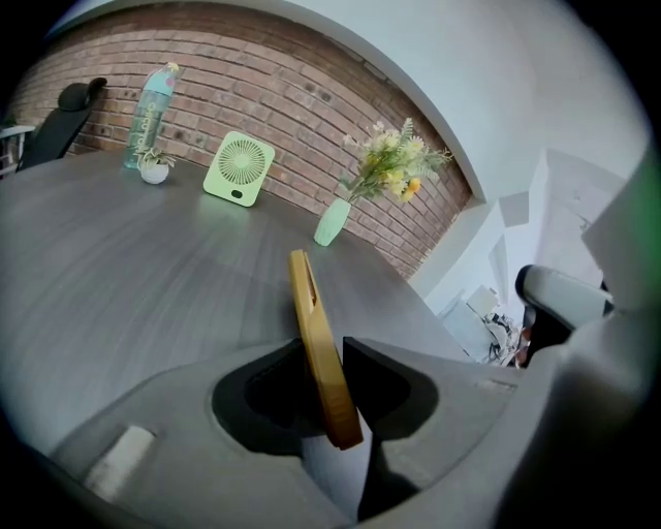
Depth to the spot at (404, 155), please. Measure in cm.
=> 25.1 cm.
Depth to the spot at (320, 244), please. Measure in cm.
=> 40.5 cm.
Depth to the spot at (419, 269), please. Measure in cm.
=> 105.7 cm.
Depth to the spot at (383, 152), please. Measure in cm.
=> 25.9 cm.
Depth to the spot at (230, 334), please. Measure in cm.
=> 11.7 cm.
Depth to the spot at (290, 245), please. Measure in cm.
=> 31.6 cm.
